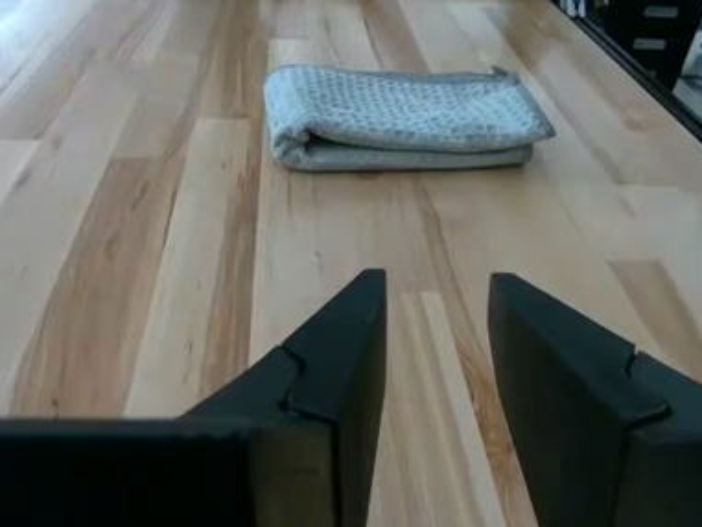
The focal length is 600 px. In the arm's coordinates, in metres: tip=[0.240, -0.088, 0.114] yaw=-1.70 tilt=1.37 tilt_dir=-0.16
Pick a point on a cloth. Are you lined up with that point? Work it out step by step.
Cloth: pixel (356, 122)
Where the gripper would land if lowered straight down: below the image
Gap right in the image: about -0.019 m
Gap up in the image: about 0.280 m
Image right, in the arm's axes = (cos(yaw), sin(yaw)) = (cos(-1.70), sin(-1.70)) = (-0.129, -0.992)
Image up, in the arm's axes = (-sin(yaw), cos(yaw)) = (0.992, -0.129)
Move = gap right * image right + gap up * image up = -0.019 * (-0.129, -0.992) + 0.280 * (0.992, -0.129) = (0.280, -0.017) m
New position = tip + move = (0.240, -0.088) + (0.280, -0.017) = (0.520, -0.105) m
Length of the move = sqrt(0.280^2 + (-0.017)^2) = 0.281 m
Lined up (within 0.02 m)? 0.281 >= 0.02, so no
